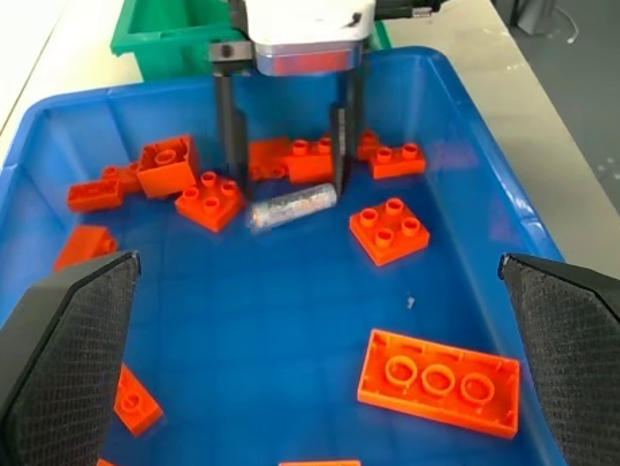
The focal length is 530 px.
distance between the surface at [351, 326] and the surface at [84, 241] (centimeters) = 14.3
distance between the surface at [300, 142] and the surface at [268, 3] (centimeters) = 12.3
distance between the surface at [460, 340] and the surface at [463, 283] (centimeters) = 3.0
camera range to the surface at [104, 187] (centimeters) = 29.5
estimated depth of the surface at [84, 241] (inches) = 10.5
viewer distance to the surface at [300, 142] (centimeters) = 30.4
